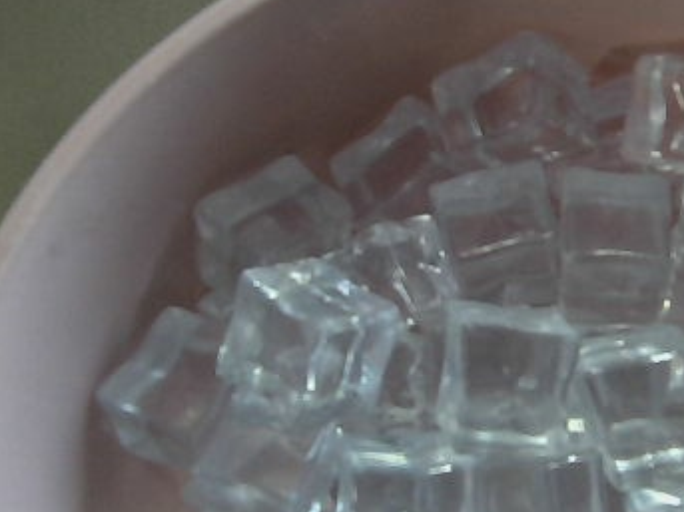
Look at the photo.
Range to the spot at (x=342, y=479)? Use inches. 6.6 inches
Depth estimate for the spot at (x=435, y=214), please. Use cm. 17.7 centimetres
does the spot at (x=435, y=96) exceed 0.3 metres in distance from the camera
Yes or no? no
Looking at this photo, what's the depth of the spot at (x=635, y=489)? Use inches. 6.5 inches
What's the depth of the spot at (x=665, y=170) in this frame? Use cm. 16.6 centimetres
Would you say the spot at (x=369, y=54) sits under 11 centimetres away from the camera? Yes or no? no
